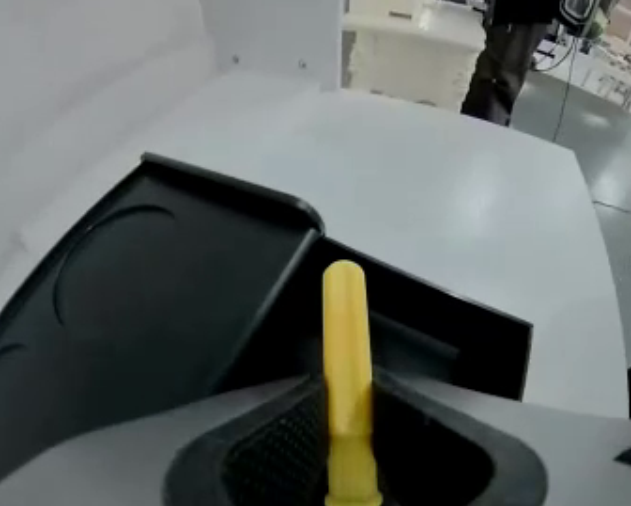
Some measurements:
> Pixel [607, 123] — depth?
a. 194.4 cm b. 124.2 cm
a. 194.4 cm
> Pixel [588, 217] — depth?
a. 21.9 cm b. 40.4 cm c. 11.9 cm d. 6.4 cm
a. 21.9 cm
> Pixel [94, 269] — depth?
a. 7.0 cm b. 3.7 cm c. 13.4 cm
c. 13.4 cm
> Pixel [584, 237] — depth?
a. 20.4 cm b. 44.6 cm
a. 20.4 cm
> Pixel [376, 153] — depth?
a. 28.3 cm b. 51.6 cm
a. 28.3 cm
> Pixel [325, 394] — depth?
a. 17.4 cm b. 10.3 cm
b. 10.3 cm
